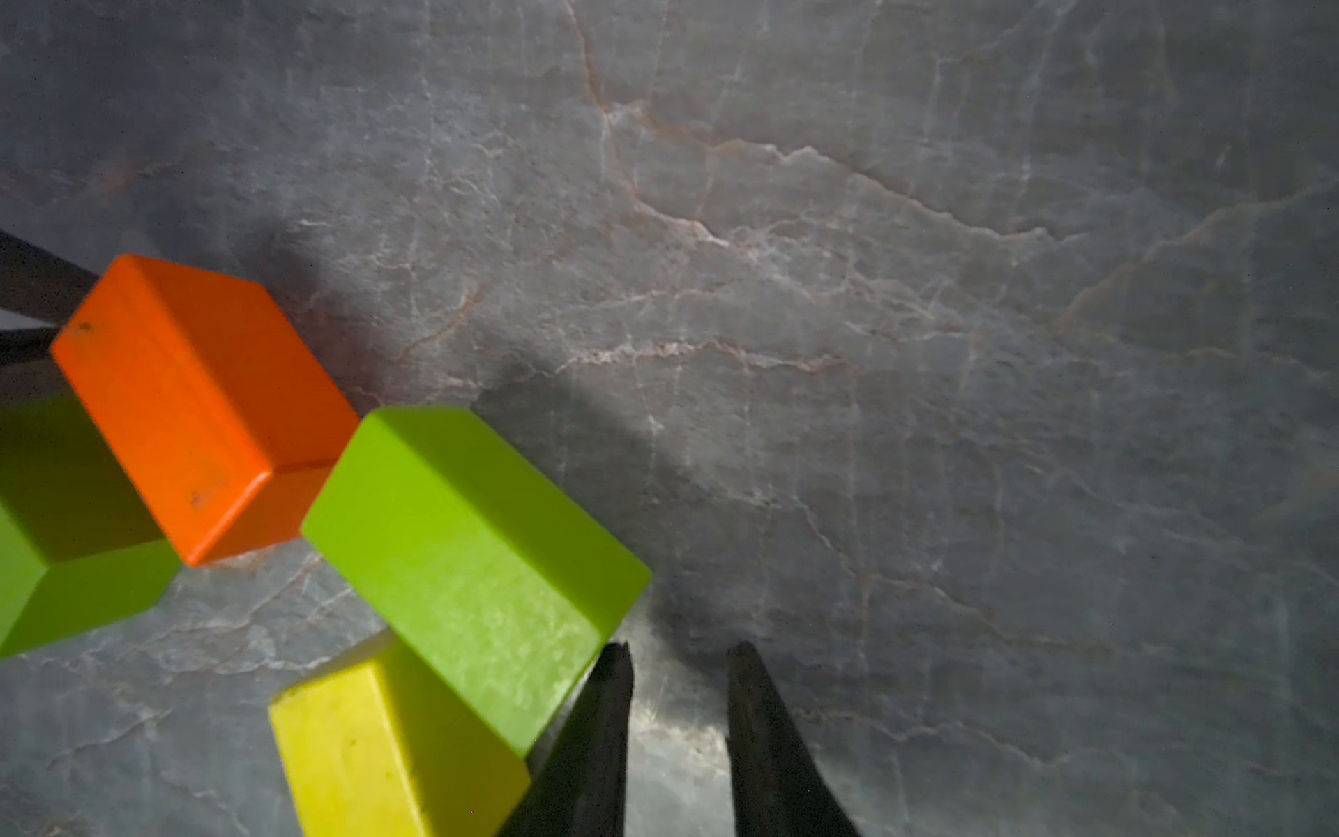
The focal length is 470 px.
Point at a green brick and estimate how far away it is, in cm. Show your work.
Pixel: (481, 562)
Edge pixels: (346, 450), (588, 666)
Size in the image = sqrt((588 - 346)^2 + (666 - 450)^2) = 324 px
Actual size: about 5.6 cm
Distance = focal length * actual size / size in the image = 470 * 5.6 / 324 = 8.1 cm
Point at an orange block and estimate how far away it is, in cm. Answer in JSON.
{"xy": [225, 420], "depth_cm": 9.4}
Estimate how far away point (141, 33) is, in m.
0.14
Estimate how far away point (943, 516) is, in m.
0.10
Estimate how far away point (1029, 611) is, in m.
0.10
